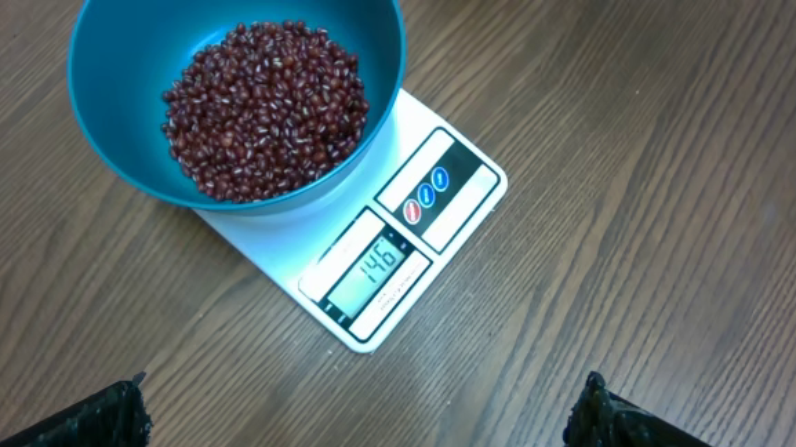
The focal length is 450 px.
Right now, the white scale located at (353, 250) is 188 mm from the gripper tips.
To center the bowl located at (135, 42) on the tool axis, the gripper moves 132 mm left and 67 mm up.
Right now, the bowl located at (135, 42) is 257 mm from the gripper tips.
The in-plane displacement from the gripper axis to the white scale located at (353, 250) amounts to 7 mm left and 52 mm down.
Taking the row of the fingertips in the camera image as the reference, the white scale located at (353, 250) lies above it.
